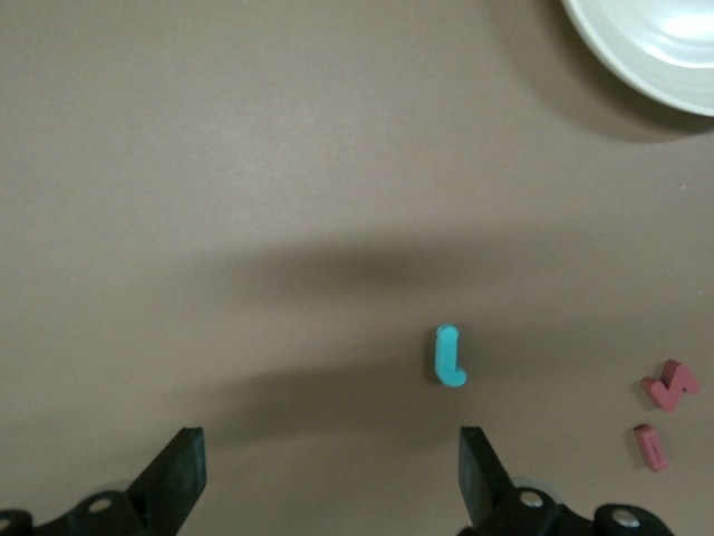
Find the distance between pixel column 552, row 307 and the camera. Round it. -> 24 cm
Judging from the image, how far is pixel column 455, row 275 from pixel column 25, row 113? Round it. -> 22 cm
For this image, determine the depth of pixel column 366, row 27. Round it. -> 21 cm
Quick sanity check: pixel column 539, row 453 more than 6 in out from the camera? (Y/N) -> Y
